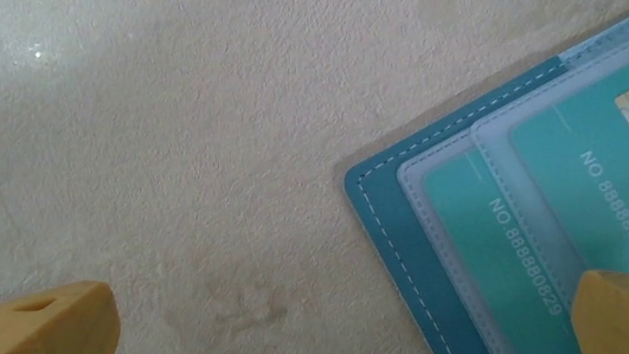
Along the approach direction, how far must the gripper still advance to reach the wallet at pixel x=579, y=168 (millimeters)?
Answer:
roughly 21 mm
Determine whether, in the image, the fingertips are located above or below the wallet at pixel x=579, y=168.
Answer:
below
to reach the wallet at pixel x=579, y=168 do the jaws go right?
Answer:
yes
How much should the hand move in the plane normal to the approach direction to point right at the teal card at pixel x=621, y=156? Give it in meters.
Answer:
right by 0.063 m, up by 0.020 m
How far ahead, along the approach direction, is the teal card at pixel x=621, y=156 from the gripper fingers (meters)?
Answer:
roughly 0.021 m
